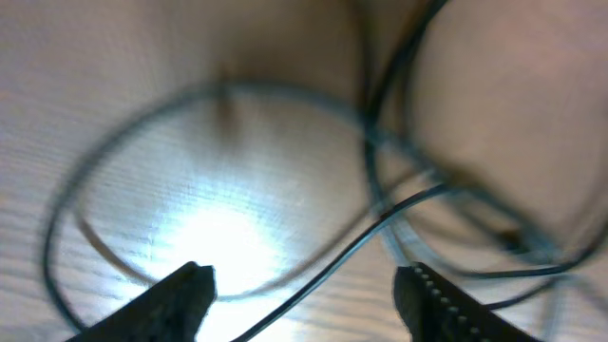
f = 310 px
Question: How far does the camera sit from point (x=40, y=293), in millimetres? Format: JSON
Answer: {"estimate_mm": 143}

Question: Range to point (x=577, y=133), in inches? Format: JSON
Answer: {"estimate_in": 7.1}

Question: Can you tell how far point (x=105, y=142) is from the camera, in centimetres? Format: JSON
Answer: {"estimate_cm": 13.2}

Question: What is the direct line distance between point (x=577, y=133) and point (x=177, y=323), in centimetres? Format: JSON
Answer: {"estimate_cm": 22.6}

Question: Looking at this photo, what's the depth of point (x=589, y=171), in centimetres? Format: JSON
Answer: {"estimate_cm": 18.9}

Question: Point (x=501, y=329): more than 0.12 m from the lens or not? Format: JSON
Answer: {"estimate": false}

